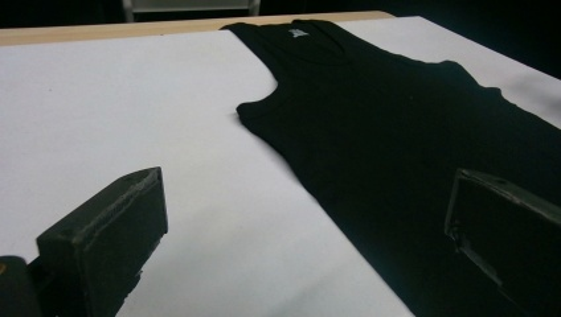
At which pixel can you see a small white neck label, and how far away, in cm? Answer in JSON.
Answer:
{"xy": [298, 32], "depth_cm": 45.3}

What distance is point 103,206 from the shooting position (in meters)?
0.064

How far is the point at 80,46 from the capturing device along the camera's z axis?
0.310 meters

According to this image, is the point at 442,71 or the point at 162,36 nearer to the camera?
the point at 162,36

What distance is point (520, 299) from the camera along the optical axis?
0.221 feet

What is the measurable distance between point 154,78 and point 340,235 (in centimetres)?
23.7

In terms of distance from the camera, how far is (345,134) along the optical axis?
277 millimetres

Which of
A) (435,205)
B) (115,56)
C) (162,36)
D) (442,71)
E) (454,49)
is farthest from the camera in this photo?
(454,49)

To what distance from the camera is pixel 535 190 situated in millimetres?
267

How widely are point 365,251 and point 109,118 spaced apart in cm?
22.7

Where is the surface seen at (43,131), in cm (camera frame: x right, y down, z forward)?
(-18.0, -2.1, 21.5)

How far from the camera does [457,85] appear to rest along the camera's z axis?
15.99 inches

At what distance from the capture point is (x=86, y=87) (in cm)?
26.2

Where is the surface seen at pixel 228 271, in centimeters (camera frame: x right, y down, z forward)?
(-3.0, 6.5, 16.5)

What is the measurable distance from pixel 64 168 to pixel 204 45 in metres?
0.234

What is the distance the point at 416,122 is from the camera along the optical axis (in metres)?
0.318

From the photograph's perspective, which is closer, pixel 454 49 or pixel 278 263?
pixel 278 263

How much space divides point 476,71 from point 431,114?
22.3 centimetres
